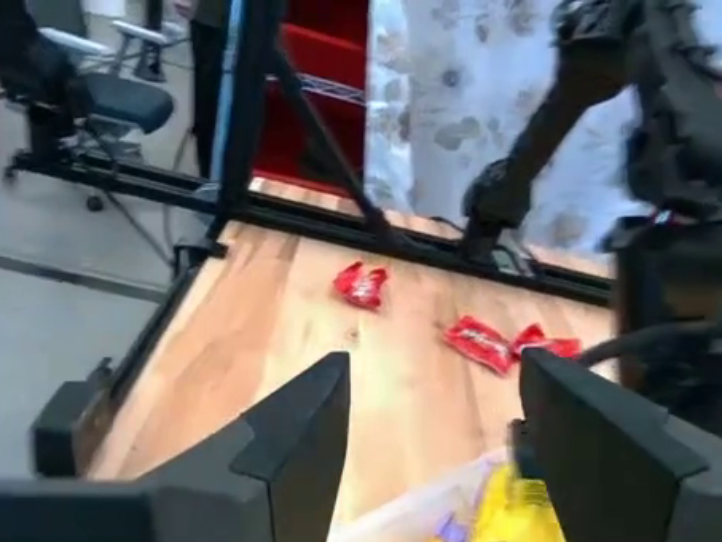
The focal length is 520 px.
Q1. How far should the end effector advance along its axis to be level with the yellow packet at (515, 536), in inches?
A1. 6.2 inches.

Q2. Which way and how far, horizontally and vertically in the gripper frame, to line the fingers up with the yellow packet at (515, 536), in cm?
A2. 6.9 centimetres to the right / 20.9 centimetres down.

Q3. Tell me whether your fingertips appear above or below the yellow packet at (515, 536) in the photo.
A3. Above.

